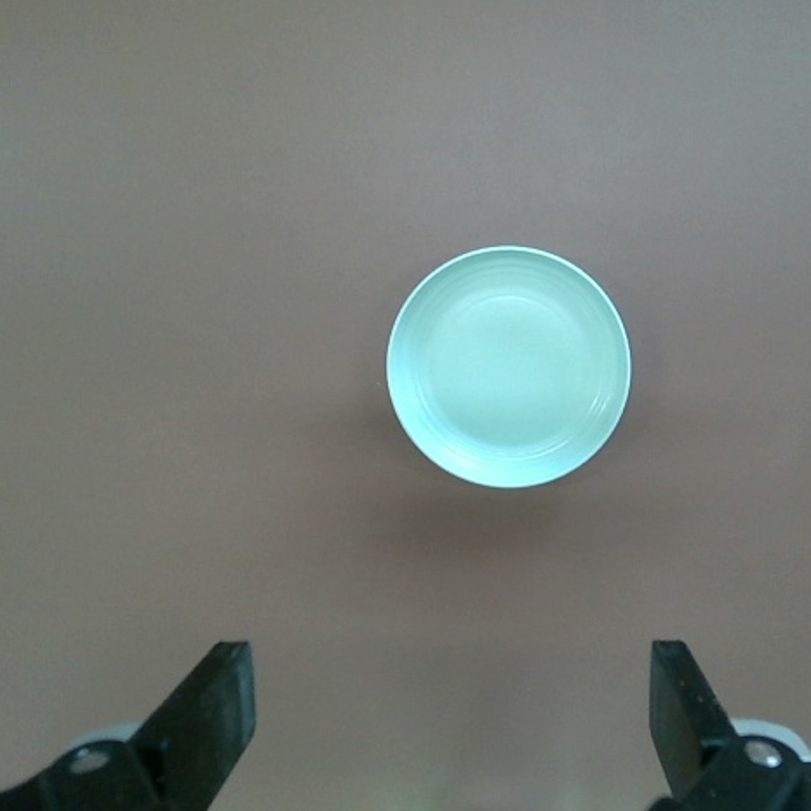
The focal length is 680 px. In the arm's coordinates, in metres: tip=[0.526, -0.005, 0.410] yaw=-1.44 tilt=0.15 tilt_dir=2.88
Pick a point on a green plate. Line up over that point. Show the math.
Green plate: pixel (509, 357)
Spot straight below the gripper: (512, 362)
Offset right in the picture ~ -0.002 m
Offset up in the picture ~ 0.004 m
Picture right, in the arm's axes = (cos(yaw), sin(yaw)) = (cos(-1.44), sin(-1.44)) = (0.130, -0.991)
Picture up, in the arm's axes = (-sin(yaw), cos(yaw)) = (0.991, 0.130)
Move = offset right * picture right + offset up * picture up = -0.002 * (0.130, -0.991) + 0.004 * (0.991, 0.130) = (0.004, 0.003) m
Goal = tip + move = (0.526, -0.005) + (0.004, 0.003) = (0.530, -0.002) m
Distance to move = sqrt(0.004**2 + 0.003**2) = 0.005 m
Lined up before the move (within 0.02 m)? 0.005 < 0.02, so yes
